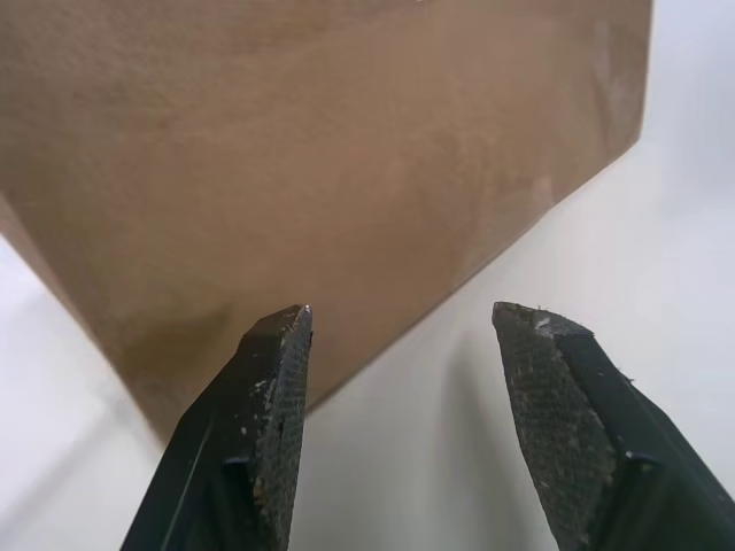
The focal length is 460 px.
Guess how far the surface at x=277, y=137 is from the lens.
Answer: roughly 9.4 cm
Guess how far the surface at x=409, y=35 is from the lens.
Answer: roughly 10.4 cm
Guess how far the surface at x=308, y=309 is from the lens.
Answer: roughly 9.5 cm
